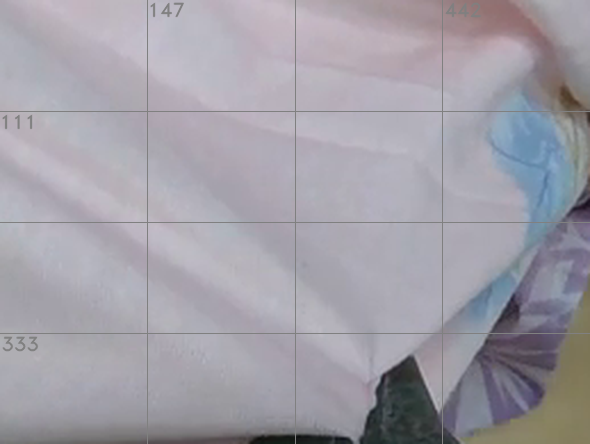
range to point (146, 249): 10.3 cm
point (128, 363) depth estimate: 10.1 cm
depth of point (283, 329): 10.6 cm
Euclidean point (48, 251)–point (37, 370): 1.3 cm
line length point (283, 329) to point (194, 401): 1.3 cm
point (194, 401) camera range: 10.1 cm
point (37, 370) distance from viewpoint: 10.0 cm
